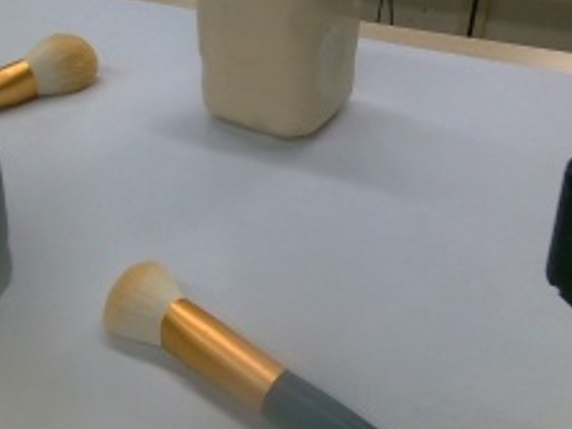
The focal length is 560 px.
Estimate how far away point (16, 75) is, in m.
0.381
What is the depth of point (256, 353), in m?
0.187
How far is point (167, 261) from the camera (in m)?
0.251
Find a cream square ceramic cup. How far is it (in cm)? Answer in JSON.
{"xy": [277, 29], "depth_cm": 29.7}
